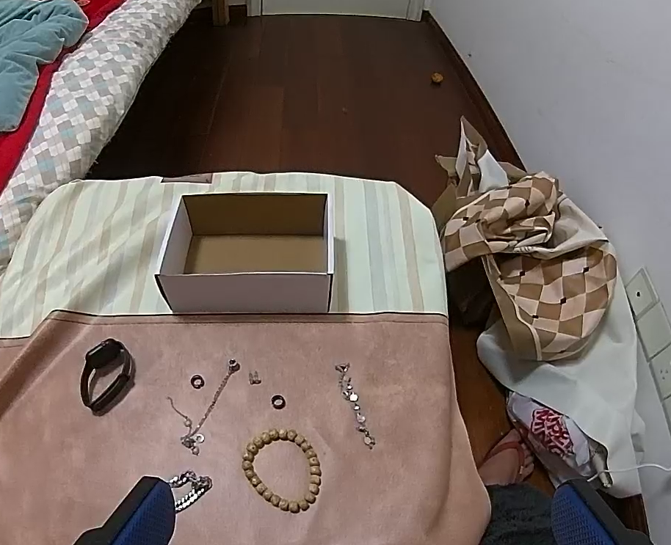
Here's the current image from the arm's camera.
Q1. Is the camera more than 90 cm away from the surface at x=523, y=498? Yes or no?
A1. no

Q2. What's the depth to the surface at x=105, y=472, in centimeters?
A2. 36.9 cm

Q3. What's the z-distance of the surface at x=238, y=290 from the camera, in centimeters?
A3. 45.6 cm

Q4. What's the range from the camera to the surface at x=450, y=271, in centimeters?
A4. 87.7 cm

